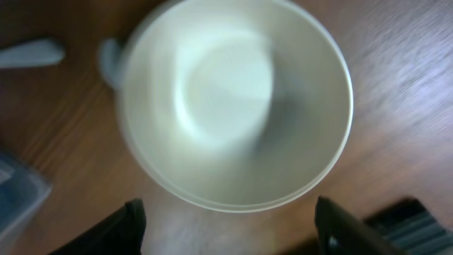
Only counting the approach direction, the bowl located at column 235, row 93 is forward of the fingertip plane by 6.0in.
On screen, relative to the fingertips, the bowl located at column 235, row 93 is higher.
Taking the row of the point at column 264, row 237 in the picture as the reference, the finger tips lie above it.
